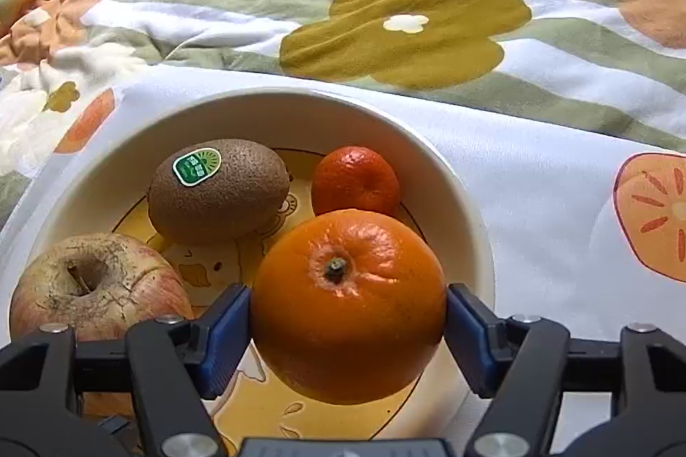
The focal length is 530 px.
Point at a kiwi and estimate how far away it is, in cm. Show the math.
Pixel: (212, 191)
Opposite edges: (148, 201), (289, 179)
Size in pixels = sqrt((289 - 148)^2 + (201 - 179)^2) = 143 px
Actual size ≈ 6.2 cm
Depth = focal length * actual size / size in pixels = 530 * 6.2 / 143 = 23.0 cm
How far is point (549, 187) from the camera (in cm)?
24.5
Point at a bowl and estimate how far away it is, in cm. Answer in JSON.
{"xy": [302, 124], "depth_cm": 25.3}
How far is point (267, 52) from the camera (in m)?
0.616
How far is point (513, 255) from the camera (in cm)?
22.5
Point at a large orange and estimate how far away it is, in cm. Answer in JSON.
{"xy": [350, 294], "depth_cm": 11.8}
